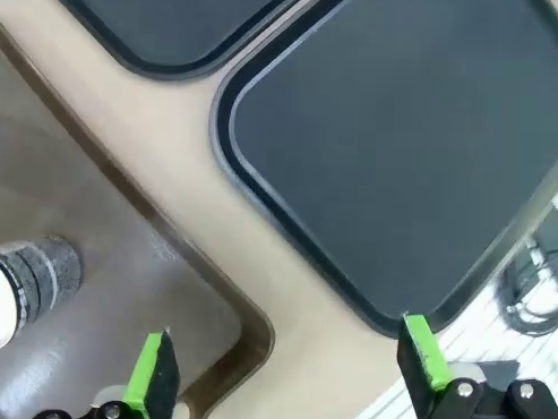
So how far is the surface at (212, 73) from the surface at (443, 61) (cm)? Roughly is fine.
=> 19 cm
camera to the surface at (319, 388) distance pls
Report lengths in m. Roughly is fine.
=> 0.32 m
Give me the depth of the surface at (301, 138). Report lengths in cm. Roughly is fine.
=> 30 cm
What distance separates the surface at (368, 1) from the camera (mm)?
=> 297 mm
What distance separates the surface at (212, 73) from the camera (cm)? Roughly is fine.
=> 29 cm
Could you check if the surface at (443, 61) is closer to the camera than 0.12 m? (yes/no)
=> no
